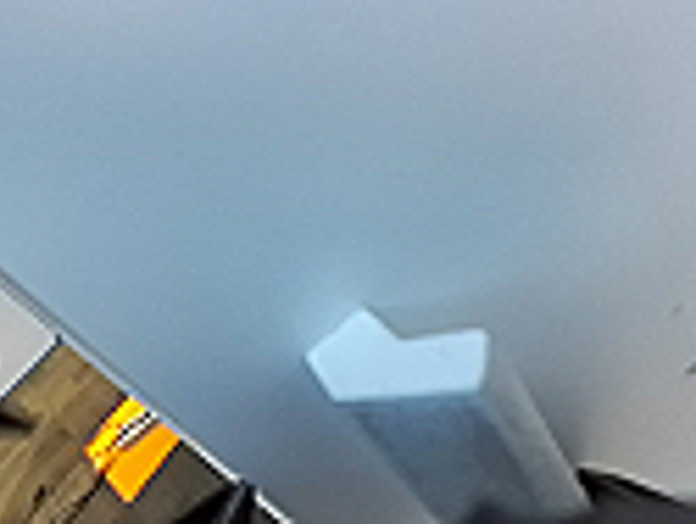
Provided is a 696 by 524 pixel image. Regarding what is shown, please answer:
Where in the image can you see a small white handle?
(437,393)

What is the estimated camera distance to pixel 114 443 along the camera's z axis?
202.8 centimetres

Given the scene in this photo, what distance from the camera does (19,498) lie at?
6.884ft

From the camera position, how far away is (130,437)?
6.504 feet

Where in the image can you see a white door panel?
(364,170)

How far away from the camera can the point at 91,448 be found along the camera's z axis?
210.4 centimetres

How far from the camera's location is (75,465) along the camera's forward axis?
2.068 meters

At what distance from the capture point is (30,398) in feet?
9.305
